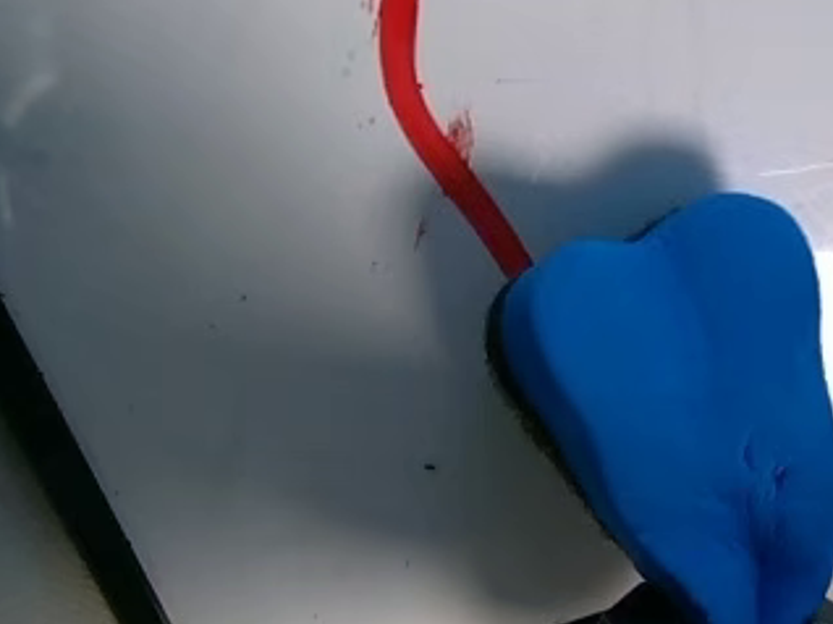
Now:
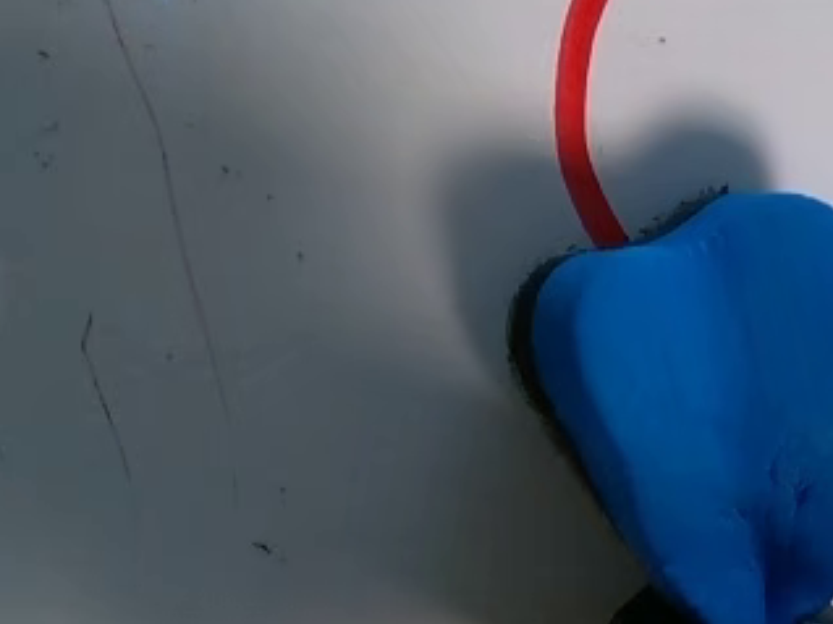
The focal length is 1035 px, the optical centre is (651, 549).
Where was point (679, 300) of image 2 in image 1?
moved
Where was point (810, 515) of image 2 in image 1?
moved
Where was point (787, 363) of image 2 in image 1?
moved
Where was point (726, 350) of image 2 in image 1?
moved
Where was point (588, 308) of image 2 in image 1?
moved
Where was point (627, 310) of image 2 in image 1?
moved
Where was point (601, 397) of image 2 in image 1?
moved
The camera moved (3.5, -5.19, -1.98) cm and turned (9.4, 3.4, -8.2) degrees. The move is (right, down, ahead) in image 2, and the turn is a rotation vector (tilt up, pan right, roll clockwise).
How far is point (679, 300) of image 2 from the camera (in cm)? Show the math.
Match in image 1: it moved, so can't triangulate
Estimated depth ≈ 10.2 cm
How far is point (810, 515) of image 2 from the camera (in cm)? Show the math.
Match in image 1: it moved, so can't triangulate
Estimated depth ≈ 11.1 cm
